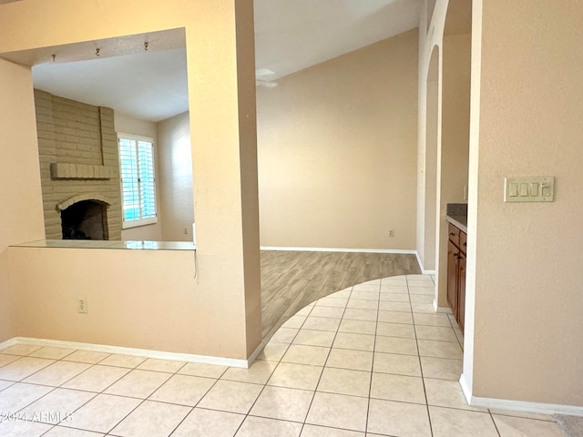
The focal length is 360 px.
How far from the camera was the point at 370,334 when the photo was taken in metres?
2.84

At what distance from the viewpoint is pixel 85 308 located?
2643 millimetres

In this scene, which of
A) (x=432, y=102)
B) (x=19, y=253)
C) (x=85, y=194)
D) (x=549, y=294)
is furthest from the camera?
(x=85, y=194)

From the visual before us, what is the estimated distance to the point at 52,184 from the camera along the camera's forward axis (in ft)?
15.6

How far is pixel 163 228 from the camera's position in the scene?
7.30 metres

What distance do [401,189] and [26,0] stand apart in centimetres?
503

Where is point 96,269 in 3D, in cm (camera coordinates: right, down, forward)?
(-140, 37, 259)

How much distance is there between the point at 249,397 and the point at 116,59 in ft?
12.7

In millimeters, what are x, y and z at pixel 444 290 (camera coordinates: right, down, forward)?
(1377, 650, 3240)

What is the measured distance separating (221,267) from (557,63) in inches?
82.6

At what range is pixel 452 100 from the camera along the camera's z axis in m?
3.04

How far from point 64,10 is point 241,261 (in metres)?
2.07

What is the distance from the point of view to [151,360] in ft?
8.16

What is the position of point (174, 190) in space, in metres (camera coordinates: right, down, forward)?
(-2.32, -0.55, 7.16)

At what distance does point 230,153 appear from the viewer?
2.24 m

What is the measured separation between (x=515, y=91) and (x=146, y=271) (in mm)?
2417

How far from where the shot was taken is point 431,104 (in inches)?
170

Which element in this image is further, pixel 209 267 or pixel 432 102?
pixel 432 102

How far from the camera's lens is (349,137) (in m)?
5.96

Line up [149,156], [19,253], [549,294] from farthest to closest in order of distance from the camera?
[149,156] → [19,253] → [549,294]

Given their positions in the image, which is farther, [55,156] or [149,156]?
[149,156]

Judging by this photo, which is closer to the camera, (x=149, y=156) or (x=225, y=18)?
(x=225, y=18)

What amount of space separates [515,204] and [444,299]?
5.54ft
